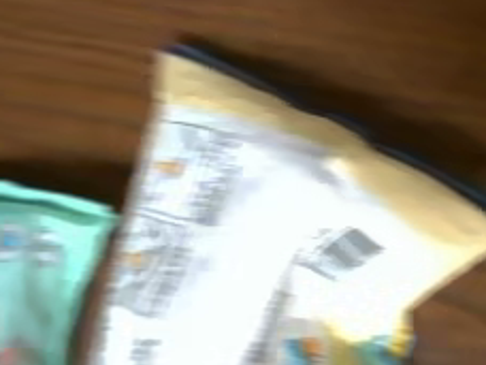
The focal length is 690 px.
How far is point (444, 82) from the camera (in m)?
0.251
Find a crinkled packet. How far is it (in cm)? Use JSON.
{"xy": [273, 199], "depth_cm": 20.6}
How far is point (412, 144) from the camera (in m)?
0.252
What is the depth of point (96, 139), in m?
0.262
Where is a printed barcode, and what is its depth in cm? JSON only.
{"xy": [350, 250], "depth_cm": 20.3}
